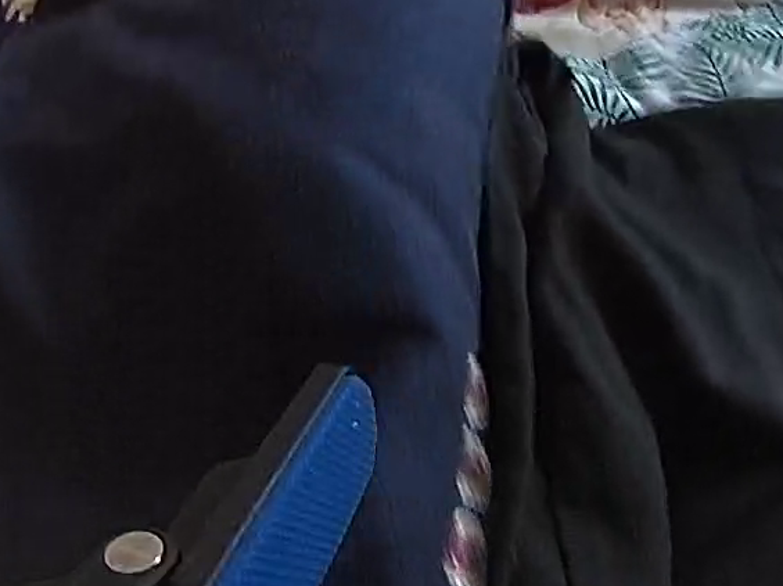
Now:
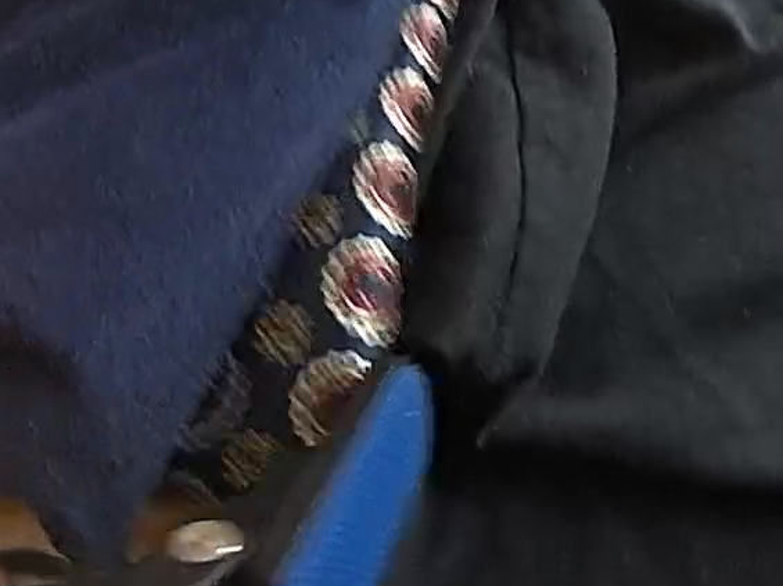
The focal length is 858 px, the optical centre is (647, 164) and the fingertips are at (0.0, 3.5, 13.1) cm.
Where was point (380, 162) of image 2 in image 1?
out of view
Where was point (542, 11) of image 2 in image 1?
[582, 455]
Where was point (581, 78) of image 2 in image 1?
[633, 539]
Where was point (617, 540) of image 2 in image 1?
out of view
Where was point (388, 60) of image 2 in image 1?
out of view
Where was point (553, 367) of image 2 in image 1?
out of view
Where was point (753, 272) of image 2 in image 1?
out of view
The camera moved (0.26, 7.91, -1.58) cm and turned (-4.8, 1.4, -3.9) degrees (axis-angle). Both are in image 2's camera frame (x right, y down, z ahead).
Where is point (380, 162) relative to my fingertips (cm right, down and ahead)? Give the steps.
Match in image 1: out of view, so can't triangulate
Depth by eye ~ 13.7 cm
Right of the camera = (x - centre x) * depth / focal length = (380 - 647) * 13.7 / 858 = -4.3 cm
Down from the camera = (y - centre y) * depth / focal length = (162 - 164) * 13.7 / 858 = 0.0 cm
Offset = (right, down, depth) - fingertips = (-4.3, 0.0, 13.7) - (0.0, 3.5, 13.1) = (-4.3, -3.5, 0.6) cm
Between the fingers? no
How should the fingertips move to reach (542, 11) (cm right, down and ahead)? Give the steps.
Match in image 1: (582, 455)
Lens distortion: small
Corrected for the turn = (582, 455) rotated by (4.8, -1.4, 3.9) degrees = (546, 372)
Parallax in y = 372 - 11 = 361 px
Pixels from centre = 372 - 164 = 208 px
Depth = (focal length * move down - pixels from centre * move ahead) / parallax = (858 * 7.91 - 208 * (-1.58)) / 361 = (6786.78 - (-328.64)) / 361 = 7115.42 / 361 = 19.7 cm
Right of the camera = (x - centre x) * depth / focal length = (542 - 647) * 19.7 / 858 = -2.4 cm
Down from the camera = (y - centre y) * depth / focal length = (11 - 164) * 19.7 / 858 = -3.5 cm
Offset = (right, down, depth) - fingertips = (-2.4, -3.5, 19.7) - (0.0, 3.5, 13.1) = (-2.4, -7.0, 6.6) cm
Between the fingers? no
